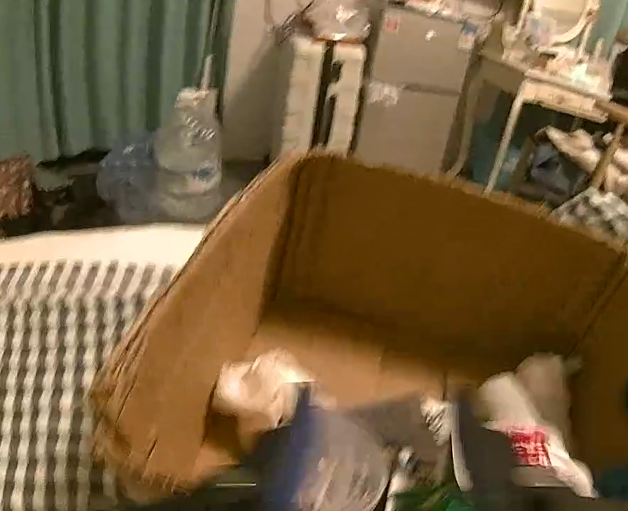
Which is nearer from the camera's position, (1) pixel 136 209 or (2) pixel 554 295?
(2) pixel 554 295

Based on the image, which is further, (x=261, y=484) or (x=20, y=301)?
(x=20, y=301)

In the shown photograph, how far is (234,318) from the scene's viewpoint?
28.4 centimetres

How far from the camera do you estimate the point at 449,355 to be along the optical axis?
1.154ft

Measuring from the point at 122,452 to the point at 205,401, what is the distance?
119 millimetres

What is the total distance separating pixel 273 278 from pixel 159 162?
4.183ft

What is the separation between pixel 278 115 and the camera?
5.454ft

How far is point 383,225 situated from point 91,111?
78.47 inches

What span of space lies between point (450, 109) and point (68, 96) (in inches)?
67.72

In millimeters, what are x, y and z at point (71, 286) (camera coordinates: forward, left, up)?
(365, 229, -24)

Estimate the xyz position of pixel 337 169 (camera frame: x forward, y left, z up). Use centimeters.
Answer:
(29.7, -1.5, 5.9)

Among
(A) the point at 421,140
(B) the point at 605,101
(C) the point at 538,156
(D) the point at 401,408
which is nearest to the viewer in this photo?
(D) the point at 401,408

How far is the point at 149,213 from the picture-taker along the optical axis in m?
1.53

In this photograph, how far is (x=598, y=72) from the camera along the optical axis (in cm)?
180.4

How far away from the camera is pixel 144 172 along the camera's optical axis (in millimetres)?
1482

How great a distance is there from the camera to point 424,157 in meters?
1.80

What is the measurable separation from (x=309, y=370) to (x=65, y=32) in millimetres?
1984

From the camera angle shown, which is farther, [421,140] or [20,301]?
[421,140]

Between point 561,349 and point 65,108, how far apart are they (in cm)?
213.1

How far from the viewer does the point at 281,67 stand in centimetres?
161.4

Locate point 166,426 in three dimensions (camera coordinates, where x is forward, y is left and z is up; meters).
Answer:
(0.197, 0.075, -0.082)

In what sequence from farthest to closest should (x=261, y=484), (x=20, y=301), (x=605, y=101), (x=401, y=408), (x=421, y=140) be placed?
1. (x=421, y=140)
2. (x=605, y=101)
3. (x=20, y=301)
4. (x=401, y=408)
5. (x=261, y=484)

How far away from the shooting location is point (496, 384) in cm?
23.1
